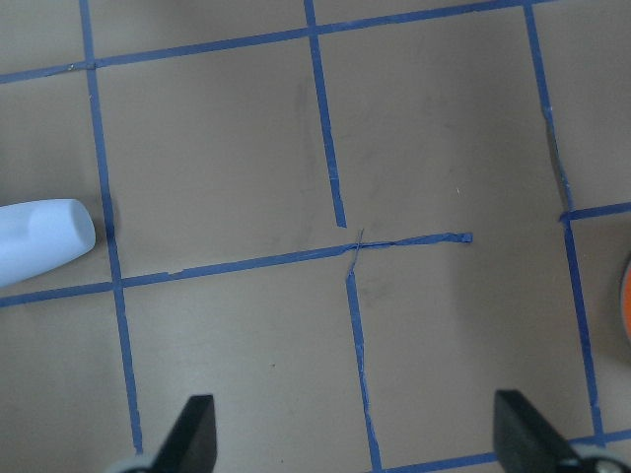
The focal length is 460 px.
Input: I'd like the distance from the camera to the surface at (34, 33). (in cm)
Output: around 49.3 cm
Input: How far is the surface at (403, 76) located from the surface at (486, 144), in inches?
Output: around 4.6 in
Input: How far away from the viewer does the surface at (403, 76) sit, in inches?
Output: around 19.5 in
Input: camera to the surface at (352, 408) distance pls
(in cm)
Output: around 48.2 cm
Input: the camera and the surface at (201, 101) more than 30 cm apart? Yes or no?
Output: yes
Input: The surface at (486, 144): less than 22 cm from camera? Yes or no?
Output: no
